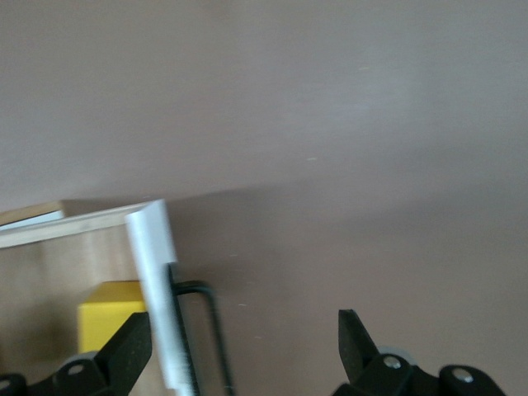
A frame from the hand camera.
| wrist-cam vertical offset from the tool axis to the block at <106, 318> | Down 6.4 cm. |
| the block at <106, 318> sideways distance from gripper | Left 13.5 cm. |
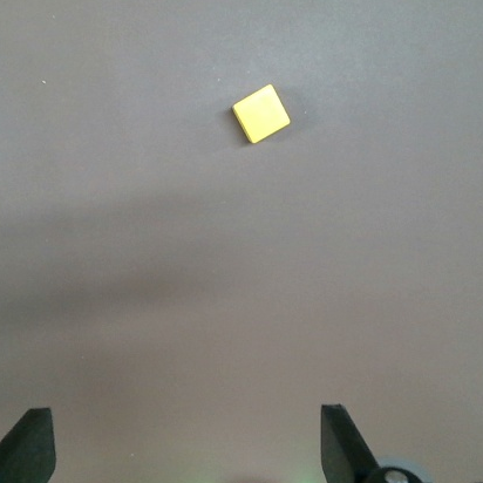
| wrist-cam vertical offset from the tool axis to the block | Up 17.1 cm. |
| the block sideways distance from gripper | Right 6.3 cm. |
